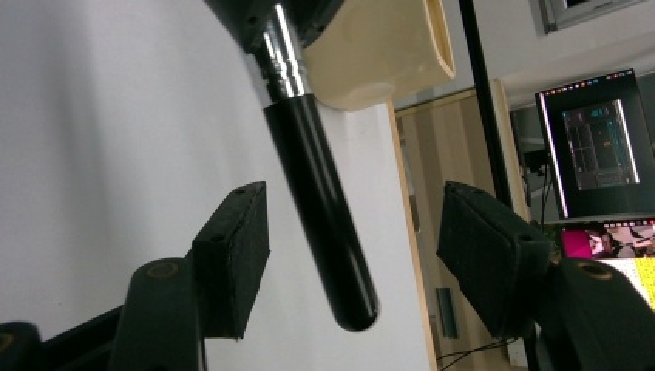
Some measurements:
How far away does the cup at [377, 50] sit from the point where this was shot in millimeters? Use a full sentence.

The camera sees the cup at [377, 50] at a depth of 250 mm.

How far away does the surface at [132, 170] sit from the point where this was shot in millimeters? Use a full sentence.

The camera sees the surface at [132, 170] at a depth of 151 mm.

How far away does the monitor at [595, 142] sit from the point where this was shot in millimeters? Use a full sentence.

The camera sees the monitor at [595, 142] at a depth of 1486 mm.

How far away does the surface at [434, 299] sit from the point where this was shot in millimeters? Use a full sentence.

The camera sees the surface at [434, 299] at a depth of 1477 mm.

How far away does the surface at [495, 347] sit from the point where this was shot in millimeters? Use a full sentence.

The camera sees the surface at [495, 347] at a depth of 1330 mm.

